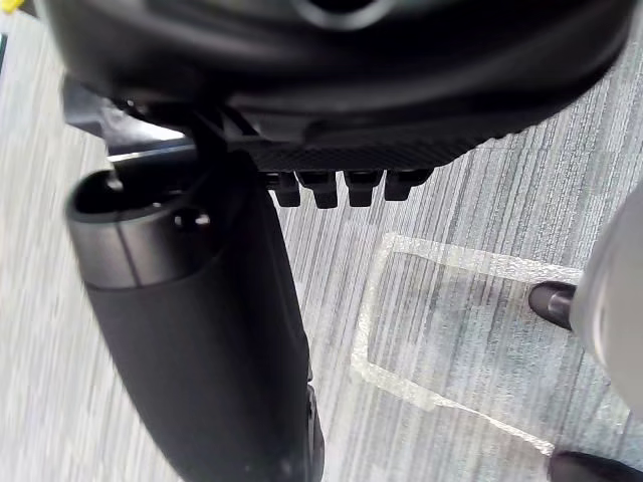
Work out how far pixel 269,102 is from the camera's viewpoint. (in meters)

Roughly 0.050 m.

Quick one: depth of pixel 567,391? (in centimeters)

About 46.1 cm from the camera.

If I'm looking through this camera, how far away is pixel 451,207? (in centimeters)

It's 55.8 cm away.

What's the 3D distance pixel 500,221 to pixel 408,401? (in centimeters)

Estimated: 36.8 cm.

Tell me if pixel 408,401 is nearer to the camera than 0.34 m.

No.

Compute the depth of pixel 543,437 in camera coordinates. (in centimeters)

Somewhere near 47.3 cm.

